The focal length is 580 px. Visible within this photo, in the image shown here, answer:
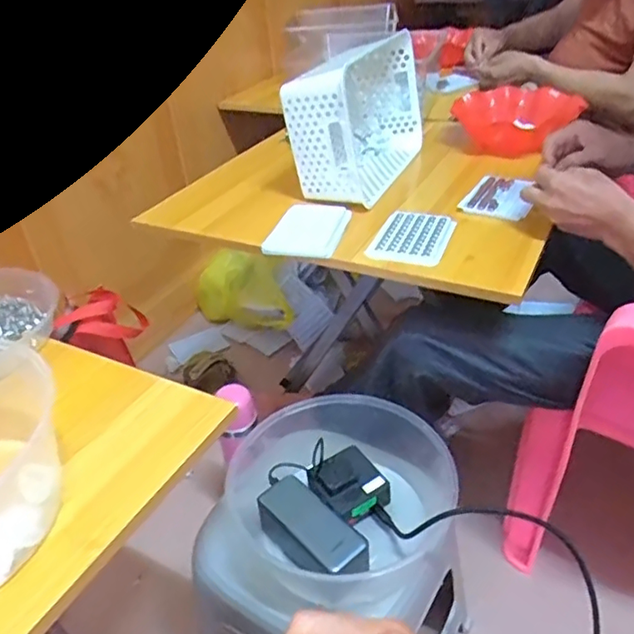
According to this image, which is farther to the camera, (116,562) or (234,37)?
(234,37)

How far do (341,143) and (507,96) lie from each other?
0.47 meters

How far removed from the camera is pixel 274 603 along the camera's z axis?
1.965ft

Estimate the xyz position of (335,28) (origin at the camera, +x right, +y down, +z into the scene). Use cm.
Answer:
(5.4, -82.5, 164.7)

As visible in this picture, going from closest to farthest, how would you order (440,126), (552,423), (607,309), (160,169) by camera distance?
(552,423)
(607,309)
(440,126)
(160,169)

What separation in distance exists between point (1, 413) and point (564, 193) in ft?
2.18

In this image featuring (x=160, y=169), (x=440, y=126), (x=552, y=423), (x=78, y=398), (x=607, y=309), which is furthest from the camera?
(x=160, y=169)

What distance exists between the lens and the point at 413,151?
102.9 cm

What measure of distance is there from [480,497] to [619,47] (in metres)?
0.94

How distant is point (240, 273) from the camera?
4.765 ft

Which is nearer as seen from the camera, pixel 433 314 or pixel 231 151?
pixel 433 314

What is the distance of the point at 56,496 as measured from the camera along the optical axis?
0.47 meters

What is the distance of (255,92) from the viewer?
152.8 cm

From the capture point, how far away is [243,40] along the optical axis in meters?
1.50

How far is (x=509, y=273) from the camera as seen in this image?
70.5 centimetres

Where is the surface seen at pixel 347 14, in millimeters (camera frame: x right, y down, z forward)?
(85, -845, 1610)

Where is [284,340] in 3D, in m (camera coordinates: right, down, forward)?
(-0.079, 0.059, 1.422)

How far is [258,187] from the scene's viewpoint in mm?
989

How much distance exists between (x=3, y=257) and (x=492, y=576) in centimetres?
101.9

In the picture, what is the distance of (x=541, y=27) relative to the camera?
168.6cm

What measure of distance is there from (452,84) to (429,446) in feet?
3.31

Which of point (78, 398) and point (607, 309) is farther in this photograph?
point (607, 309)

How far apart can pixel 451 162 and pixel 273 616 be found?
2.546ft
